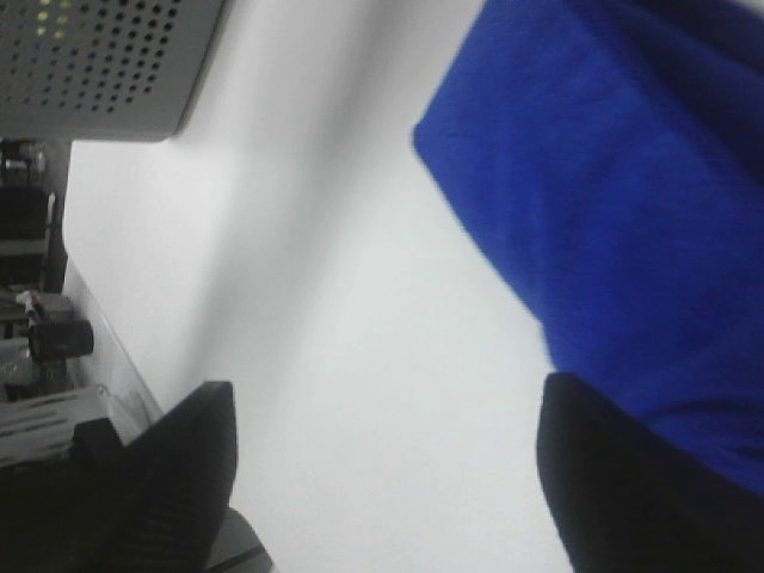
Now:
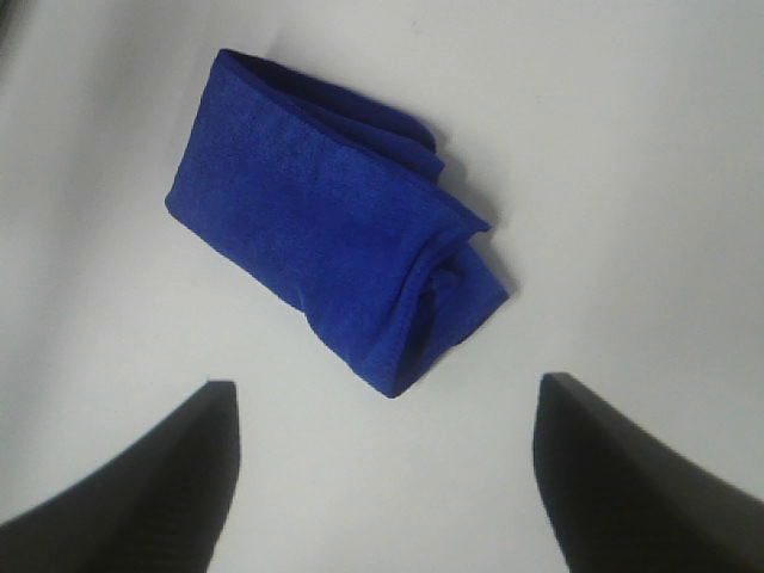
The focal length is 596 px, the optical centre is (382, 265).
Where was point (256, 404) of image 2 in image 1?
[455, 432]
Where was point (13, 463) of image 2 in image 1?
hidden
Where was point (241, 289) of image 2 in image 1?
[452, 280]
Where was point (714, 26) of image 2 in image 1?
out of view
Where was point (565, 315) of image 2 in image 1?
out of view
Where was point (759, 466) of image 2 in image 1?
out of view
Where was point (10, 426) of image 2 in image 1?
[208, 367]
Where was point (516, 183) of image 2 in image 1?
out of view
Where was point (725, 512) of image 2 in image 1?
on the gripper
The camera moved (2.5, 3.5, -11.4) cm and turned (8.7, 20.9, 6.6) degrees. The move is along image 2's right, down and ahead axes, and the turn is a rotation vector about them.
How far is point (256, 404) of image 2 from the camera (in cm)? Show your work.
In image 1: (455, 432)
Lens distortion: small
Without the rotation = (455, 432) rotated by (-8.7, -20.9, -6.6) degrees = (258, 542)
Shift in y = 542 - 404 = 138 px
Pixels from centre = 542 - 265 = 277 px
Depth = (focal length × move down - pixels from centre × move ahead) / shift = (596 × 3.5 - 277 × (-11.4)) / 138 = (2086 - (-3157.8)) / 138 = 5243.8 / 138 = 38.0 cm
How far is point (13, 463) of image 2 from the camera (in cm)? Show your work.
In image 1: hidden, so can't triangulate
Estimated depth ≈ 47.2 cm
